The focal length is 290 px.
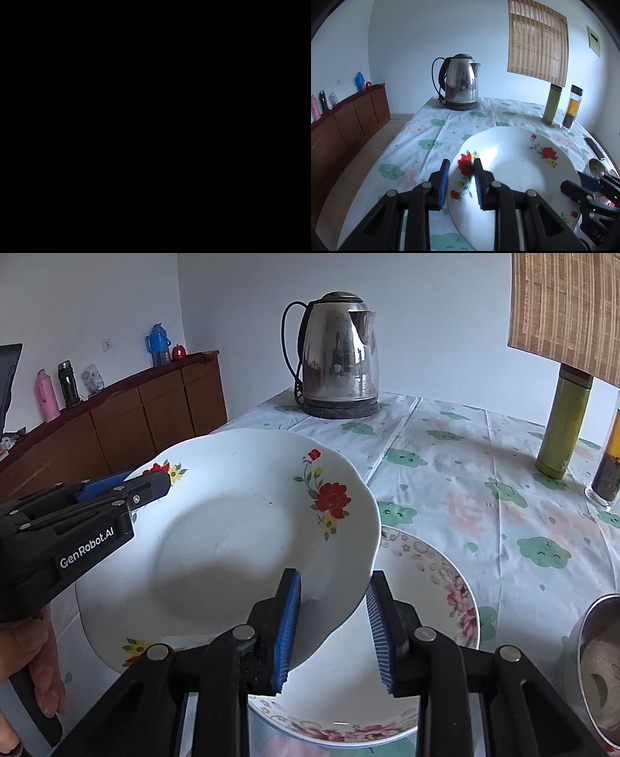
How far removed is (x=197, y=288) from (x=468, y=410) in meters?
2.43

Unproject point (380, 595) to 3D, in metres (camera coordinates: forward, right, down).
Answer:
(0.096, 0.024, 0.031)

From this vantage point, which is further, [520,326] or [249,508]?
[520,326]

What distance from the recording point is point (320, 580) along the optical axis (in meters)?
0.13

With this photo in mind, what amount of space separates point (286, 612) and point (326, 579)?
0.04 meters

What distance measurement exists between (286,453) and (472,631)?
0.553ft

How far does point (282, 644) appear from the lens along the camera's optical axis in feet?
0.25

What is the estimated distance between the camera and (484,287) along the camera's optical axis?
3.370 ft

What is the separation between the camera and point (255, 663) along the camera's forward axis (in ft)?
0.23

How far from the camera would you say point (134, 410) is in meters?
1.60

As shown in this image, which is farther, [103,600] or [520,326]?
[520,326]

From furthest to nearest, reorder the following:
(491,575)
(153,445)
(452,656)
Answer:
1. (153,445)
2. (491,575)
3. (452,656)

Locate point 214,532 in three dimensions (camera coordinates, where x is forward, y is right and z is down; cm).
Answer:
(16.8, -5.8, 1.7)

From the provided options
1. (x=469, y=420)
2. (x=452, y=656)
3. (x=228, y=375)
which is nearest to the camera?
(x=452, y=656)

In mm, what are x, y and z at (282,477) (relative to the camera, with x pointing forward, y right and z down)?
(185, -18, -18)

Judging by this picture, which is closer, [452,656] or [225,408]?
[452,656]

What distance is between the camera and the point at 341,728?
0.13 m

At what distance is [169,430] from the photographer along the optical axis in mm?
1934

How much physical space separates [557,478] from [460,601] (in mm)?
356

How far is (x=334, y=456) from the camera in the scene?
17.4 cm

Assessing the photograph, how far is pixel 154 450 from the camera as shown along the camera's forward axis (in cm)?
185.3

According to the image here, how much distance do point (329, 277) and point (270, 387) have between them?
96.7cm

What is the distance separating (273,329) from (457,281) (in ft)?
4.20
